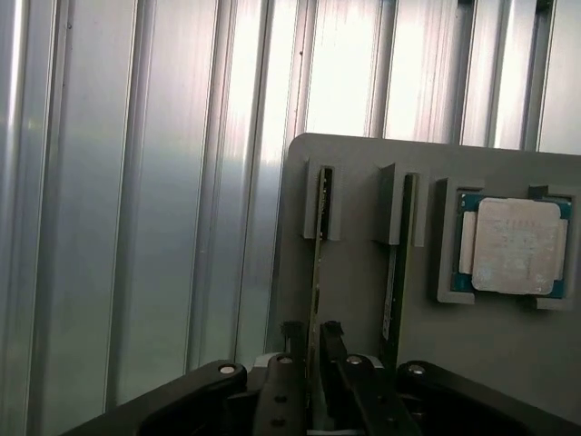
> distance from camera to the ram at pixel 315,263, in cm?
The ram at pixel 315,263 sits about 15.0 cm away.
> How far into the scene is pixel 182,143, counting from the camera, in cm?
Depth: 17.7 cm.
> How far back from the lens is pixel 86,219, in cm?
Around 17.7 cm.
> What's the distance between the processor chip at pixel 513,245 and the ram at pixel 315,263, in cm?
approx 9.1 cm
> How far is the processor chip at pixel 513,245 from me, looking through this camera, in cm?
Its depth is about 16.0 cm.
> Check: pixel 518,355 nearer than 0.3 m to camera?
yes
